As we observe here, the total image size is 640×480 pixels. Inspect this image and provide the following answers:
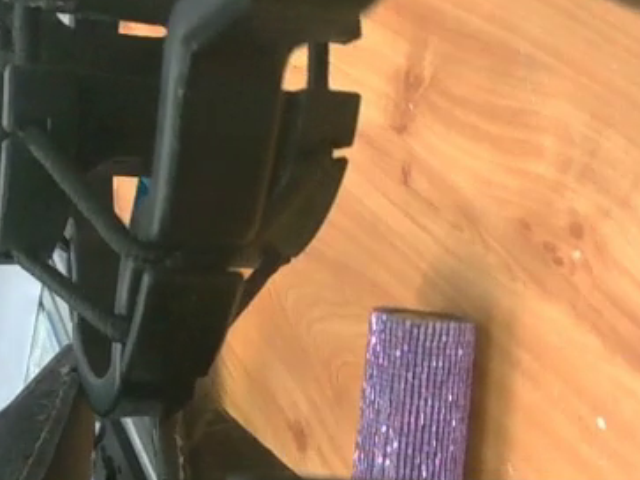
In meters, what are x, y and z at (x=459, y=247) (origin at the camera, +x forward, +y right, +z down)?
(0.297, 0.049, 0.003)

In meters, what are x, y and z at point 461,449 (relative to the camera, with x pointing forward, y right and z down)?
(0.278, 0.047, 0.073)

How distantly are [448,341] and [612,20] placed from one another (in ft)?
0.359

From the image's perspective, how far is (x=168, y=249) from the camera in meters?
0.093

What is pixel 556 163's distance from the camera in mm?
264

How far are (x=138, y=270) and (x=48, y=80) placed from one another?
4.2 cm

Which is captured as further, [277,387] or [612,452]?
[277,387]

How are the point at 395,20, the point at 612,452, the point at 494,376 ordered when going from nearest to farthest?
the point at 612,452 → the point at 494,376 → the point at 395,20

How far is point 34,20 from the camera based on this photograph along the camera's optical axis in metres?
0.120

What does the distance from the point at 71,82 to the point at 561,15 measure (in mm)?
189

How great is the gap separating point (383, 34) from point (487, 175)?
82 mm

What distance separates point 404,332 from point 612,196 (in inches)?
2.95

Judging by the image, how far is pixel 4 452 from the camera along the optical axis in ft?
0.270

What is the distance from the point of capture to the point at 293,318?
15.04 inches

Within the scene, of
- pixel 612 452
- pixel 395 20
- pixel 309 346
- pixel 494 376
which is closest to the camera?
pixel 612 452

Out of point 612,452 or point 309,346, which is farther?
point 309,346

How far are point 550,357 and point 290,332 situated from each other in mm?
148

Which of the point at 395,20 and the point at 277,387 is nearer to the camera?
the point at 395,20

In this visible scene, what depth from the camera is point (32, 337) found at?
0.755 metres

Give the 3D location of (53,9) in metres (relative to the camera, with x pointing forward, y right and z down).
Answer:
(0.121, -0.044, -0.039)

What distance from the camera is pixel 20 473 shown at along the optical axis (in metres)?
0.077

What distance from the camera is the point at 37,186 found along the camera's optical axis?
121 millimetres

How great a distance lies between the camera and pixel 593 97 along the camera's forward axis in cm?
25.4
